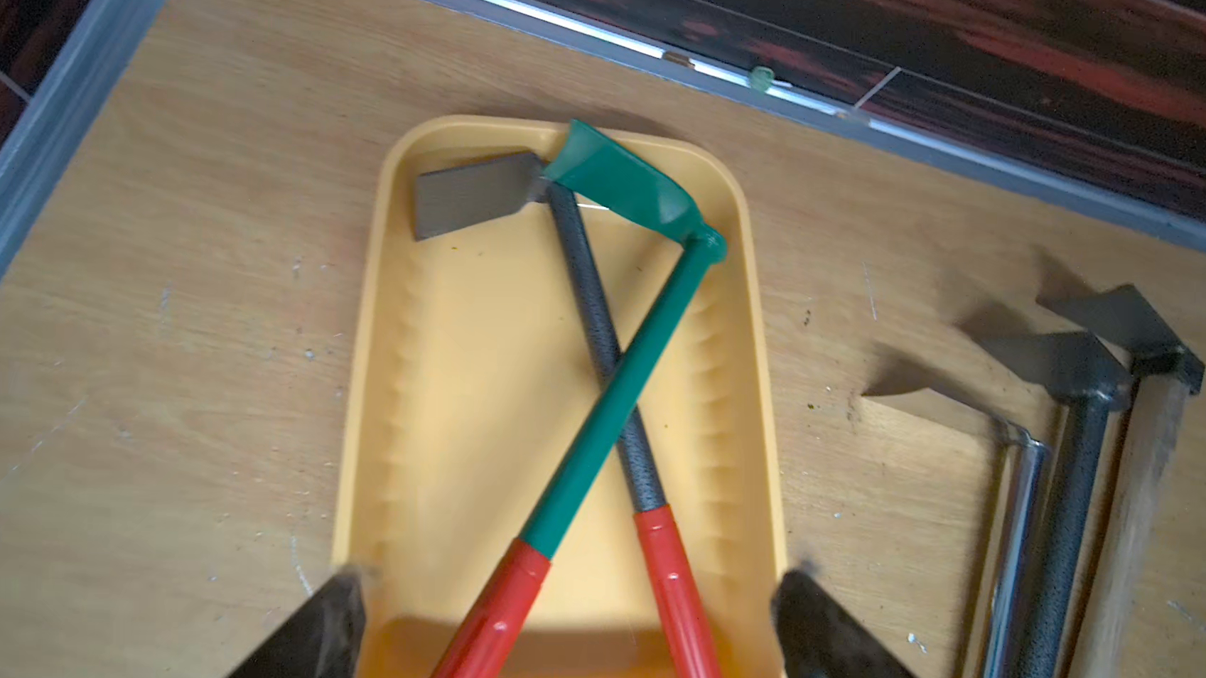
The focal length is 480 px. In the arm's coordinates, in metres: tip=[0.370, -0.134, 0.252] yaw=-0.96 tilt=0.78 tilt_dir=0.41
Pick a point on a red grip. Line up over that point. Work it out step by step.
Red grip: pixel (675, 583)
Spot straight below the gripper: (488, 514)
Offset right in the picture ≈ 0.106 m
Offset up in the picture ≈ -0.032 m
Picture right, in the arm's axes = (cos(yaw), sin(yaw)) = (cos(-0.96), sin(-0.96)) = (0.574, -0.819)
Picture up, in the arm's axes = (-sin(yaw), cos(yaw)) = (0.819, 0.574)
Move = offset right × picture right + offset up × picture up = 0.106 × (0.574, -0.819) + (-0.032) × (0.819, 0.574) = (0.035, -0.105) m
Target = tip + move = (0.370, -0.134) + (0.035, -0.105) = (0.405, -0.239) m
Length of the move = √(0.035² + (-0.105)²) = 0.111 m
Lined up before moving (within 0.02 m)? 0.111 ≥ 0.02, so no
